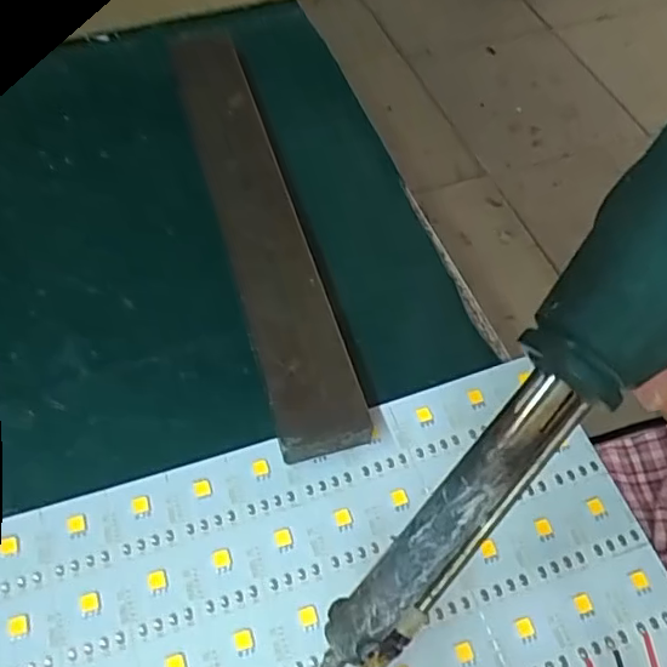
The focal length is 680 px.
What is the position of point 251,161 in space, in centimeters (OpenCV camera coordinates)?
(-3.2, -6.8, 27.0)

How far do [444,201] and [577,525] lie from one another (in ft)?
4.074

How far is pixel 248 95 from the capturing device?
0.293m

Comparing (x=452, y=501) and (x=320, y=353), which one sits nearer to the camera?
(x=452, y=501)

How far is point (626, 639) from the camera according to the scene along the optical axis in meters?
0.197

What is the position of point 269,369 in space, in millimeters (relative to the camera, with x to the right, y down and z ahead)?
(-21, 12, 223)

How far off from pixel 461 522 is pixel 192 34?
25.5cm

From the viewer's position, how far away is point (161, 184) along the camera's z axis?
27.9 centimetres

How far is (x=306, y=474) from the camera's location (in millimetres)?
220

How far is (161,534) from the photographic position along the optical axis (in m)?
0.208

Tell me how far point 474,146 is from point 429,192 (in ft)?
0.665

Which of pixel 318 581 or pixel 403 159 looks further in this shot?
pixel 403 159

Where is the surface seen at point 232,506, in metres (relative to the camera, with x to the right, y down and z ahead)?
(-0.032, 0.054, 0.213)

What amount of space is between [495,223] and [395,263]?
116.6cm

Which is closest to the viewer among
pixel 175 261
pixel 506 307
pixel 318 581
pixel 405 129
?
pixel 318 581

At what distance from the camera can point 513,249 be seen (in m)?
1.334

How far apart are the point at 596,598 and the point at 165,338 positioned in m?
0.164

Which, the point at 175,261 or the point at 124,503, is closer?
the point at 124,503

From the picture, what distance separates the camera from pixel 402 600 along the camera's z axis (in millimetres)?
157

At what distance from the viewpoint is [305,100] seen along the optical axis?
31.8 cm

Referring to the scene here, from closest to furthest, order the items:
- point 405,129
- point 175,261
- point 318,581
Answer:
point 318,581, point 175,261, point 405,129

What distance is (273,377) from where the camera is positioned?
222 millimetres

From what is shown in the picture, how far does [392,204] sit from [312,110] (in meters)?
0.065
